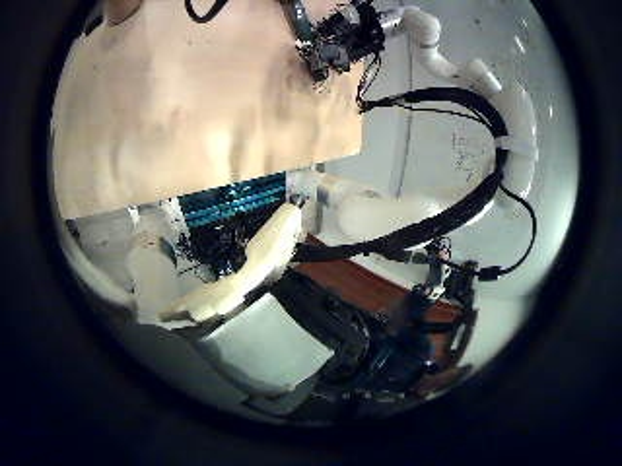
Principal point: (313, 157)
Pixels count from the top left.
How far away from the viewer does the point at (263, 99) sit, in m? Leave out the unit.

0.336

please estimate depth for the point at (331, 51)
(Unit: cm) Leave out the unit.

30.9

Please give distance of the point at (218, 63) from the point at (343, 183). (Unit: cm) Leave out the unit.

41.1

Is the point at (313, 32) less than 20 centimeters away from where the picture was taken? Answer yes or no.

No.

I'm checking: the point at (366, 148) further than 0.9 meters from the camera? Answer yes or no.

Yes.

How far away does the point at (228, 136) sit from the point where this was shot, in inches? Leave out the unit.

11.6

